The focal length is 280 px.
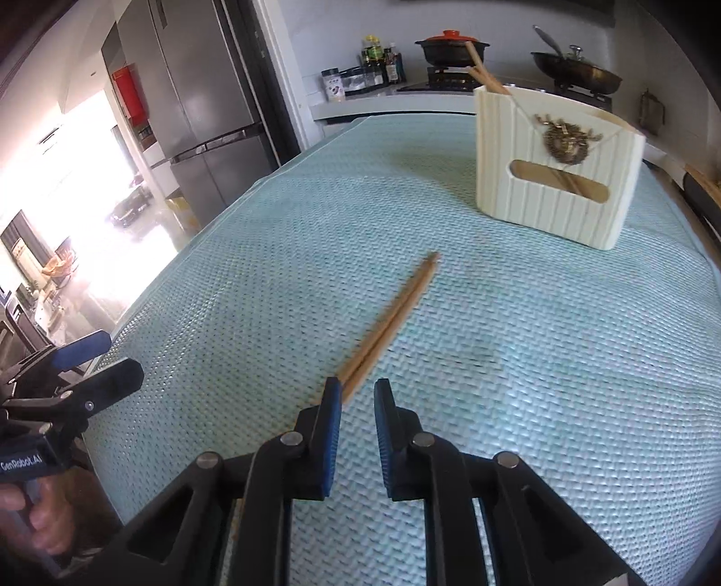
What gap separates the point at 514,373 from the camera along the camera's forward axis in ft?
0.46

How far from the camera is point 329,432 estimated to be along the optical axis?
0.08m

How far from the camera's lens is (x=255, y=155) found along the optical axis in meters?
0.83

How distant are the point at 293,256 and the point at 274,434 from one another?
0.17 m

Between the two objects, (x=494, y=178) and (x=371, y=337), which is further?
(x=494, y=178)

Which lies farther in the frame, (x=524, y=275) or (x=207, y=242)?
(x=207, y=242)

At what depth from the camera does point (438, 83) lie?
0.62m

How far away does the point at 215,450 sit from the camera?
14.6 cm

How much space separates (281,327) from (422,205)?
0.625 ft

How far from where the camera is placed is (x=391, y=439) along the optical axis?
0.08 metres

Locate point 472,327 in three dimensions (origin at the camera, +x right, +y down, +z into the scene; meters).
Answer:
(0.075, 0.010, 0.167)

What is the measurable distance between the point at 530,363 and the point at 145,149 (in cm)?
277.4

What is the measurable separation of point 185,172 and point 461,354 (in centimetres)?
151.2

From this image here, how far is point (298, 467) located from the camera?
0.07 meters

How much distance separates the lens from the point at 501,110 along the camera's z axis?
0.498ft

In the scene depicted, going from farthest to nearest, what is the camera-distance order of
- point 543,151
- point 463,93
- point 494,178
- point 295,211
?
point 463,93
point 295,211
point 494,178
point 543,151

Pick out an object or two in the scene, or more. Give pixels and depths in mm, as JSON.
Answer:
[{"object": "teal mat", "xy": [541, 361], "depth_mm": 141}, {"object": "cream utensil holder", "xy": [554, 180], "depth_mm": 169}]

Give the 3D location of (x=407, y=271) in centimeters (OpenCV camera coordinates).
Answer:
(4.0, -3.2, 21.3)
